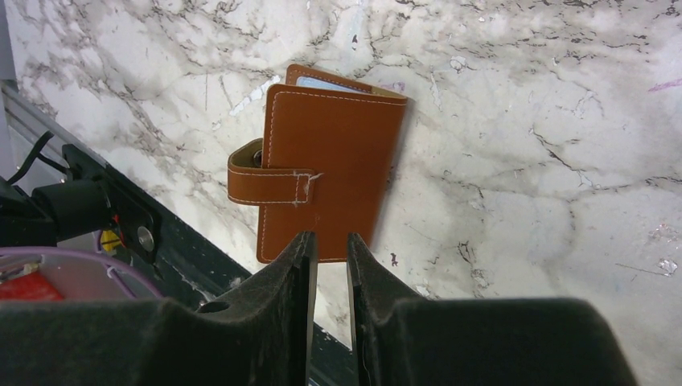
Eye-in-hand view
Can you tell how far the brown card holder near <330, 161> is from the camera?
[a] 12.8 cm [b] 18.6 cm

[b] 18.6 cm

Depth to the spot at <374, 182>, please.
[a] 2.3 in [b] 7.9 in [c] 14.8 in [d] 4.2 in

[b] 7.9 in

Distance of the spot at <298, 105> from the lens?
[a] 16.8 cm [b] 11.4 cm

[a] 16.8 cm

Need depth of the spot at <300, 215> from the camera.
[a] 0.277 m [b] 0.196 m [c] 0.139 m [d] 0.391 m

[b] 0.196 m

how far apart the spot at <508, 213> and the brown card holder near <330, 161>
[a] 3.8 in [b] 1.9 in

[a] 3.8 in

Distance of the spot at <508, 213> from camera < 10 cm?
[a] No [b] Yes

[a] No

